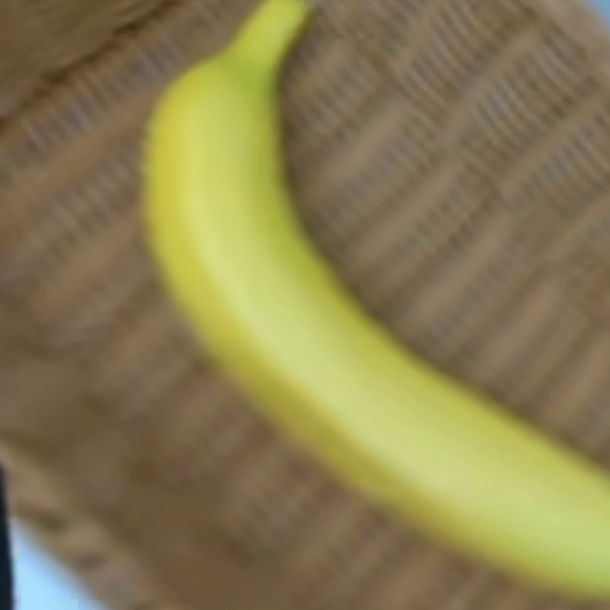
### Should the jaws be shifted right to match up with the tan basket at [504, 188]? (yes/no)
yes

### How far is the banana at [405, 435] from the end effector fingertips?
0.15 m

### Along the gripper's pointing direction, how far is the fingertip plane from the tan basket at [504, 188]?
0.20 m

